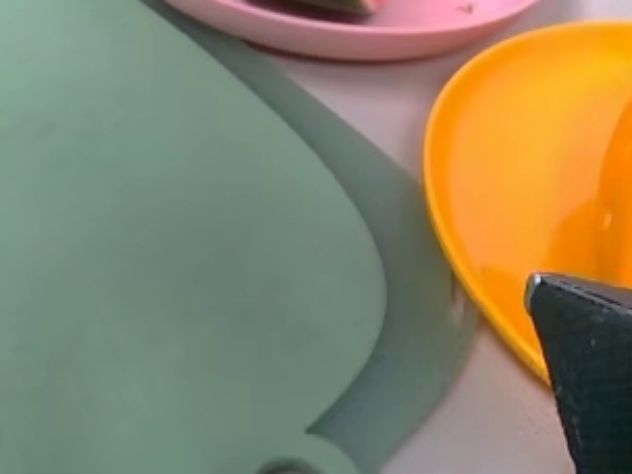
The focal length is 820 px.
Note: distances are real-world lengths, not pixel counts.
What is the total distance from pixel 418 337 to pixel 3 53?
17.6cm

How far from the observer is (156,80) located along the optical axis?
286 mm

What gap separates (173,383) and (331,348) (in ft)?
0.143

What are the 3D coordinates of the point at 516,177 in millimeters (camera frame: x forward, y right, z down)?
(271, 61, -18)

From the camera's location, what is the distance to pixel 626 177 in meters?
0.233

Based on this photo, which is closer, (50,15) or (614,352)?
(614,352)

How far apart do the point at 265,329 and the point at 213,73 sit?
113mm

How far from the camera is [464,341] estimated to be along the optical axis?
0.230m

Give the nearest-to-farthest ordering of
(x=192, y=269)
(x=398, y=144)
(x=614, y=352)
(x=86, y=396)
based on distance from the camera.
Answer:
(x=614, y=352) → (x=86, y=396) → (x=192, y=269) → (x=398, y=144)

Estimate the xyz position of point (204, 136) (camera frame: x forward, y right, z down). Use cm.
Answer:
(26.9, -3.7, -3.3)

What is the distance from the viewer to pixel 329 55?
11.65 inches

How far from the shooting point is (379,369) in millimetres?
218

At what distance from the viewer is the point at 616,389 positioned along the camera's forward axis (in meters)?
0.088

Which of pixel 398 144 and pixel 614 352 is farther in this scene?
pixel 398 144

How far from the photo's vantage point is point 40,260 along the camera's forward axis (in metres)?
0.222

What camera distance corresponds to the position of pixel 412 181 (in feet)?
0.891

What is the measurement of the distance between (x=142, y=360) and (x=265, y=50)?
0.479 ft

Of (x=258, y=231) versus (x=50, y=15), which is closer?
(x=258, y=231)

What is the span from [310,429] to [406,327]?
1.73 inches

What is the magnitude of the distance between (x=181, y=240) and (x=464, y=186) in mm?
88

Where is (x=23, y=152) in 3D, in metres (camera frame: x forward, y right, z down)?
(0.251, -0.093, -0.027)

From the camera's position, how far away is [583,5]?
364 mm

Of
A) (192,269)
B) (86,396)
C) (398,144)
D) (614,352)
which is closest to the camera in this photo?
(614,352)
